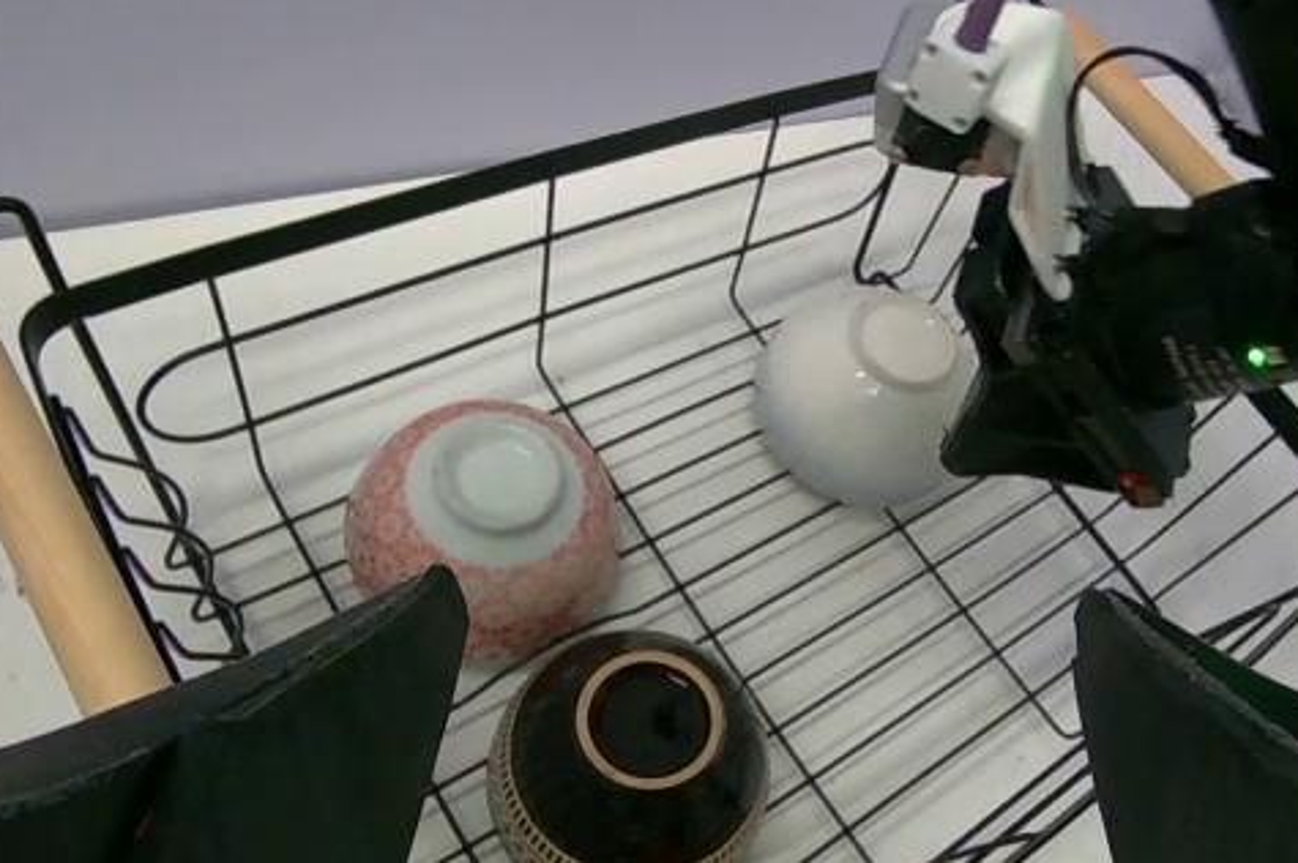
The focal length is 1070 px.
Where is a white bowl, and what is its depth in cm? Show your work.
Position in the image: (862, 378)
Opposite edges: (835, 498), (883, 291)
Size in the image = √((883 - 835)² + (498 - 291)²) = 212 px
Real size ≈ 10.4 cm
Distance = focal length × real size / size in the image = 1070 × 10.4 / 212 = 52.5 cm
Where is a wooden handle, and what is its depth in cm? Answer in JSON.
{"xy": [80, 602], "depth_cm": 24.9}
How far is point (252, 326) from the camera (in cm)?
50.6
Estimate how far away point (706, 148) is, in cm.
65.9
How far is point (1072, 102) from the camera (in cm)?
29.1
